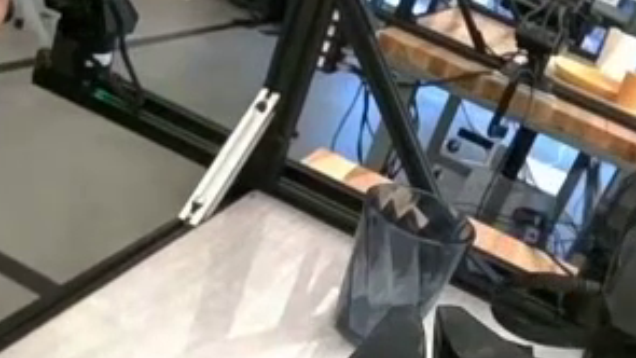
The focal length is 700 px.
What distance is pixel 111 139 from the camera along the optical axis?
2.455ft

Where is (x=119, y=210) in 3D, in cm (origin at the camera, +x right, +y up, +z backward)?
(-17.2, -2.9, -62.8)

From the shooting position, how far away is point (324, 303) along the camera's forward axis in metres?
0.585

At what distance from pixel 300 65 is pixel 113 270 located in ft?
0.878

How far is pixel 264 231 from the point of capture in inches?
26.19

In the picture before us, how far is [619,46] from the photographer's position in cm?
188.2

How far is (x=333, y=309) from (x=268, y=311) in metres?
0.059

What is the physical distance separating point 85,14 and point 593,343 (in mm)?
613

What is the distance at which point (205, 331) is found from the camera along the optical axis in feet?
1.669

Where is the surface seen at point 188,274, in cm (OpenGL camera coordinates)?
(-10.2, -7.7, -56.5)

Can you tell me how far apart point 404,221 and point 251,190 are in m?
0.222

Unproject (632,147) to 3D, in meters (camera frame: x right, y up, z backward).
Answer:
(0.707, 0.070, -1.526)

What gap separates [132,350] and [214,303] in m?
0.087

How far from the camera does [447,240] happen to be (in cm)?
53.8

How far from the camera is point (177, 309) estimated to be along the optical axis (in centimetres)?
52.1

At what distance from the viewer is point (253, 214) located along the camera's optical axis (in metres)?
0.686

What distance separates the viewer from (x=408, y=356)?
8.3 cm

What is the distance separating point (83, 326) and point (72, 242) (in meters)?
0.107
